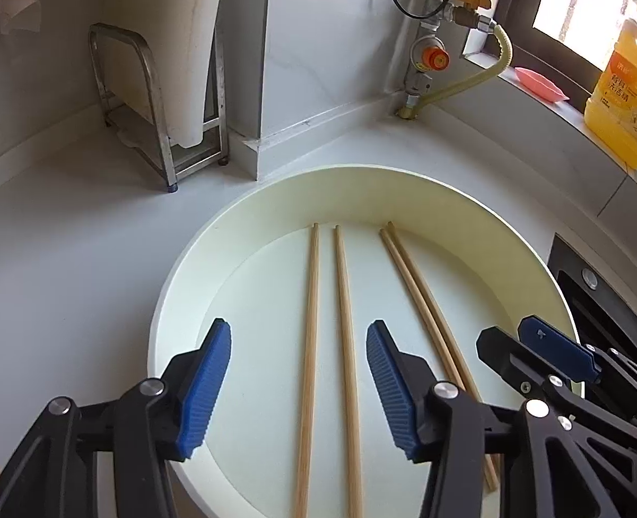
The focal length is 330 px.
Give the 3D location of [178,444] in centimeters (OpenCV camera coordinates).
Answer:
(-3.2, 4.4, 6.2)

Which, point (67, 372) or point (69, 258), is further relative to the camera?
point (69, 258)

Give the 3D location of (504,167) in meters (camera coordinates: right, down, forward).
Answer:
(0.296, -0.139, 0.437)

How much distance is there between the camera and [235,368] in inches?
7.81

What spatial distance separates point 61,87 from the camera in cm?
28.8

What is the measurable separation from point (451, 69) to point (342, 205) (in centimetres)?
34.0

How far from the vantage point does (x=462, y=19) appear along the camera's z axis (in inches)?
12.27

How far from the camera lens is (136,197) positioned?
0.305m

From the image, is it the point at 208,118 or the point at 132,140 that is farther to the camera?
the point at 132,140

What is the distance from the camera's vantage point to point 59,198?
0.943 ft

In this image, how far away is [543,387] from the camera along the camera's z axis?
0.095 m

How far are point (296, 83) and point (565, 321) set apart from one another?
1.102 ft

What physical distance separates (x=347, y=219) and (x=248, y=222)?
0.095 meters

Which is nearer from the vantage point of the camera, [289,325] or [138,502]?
[138,502]

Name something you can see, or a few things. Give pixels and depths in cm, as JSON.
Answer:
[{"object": "white tabletop", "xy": [51, 271], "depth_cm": 23.4}, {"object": "cream basin", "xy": [194, 271], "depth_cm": 18.9}]

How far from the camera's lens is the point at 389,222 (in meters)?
0.290

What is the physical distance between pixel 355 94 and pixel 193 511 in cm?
48.4

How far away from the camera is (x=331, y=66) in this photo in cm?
32.7
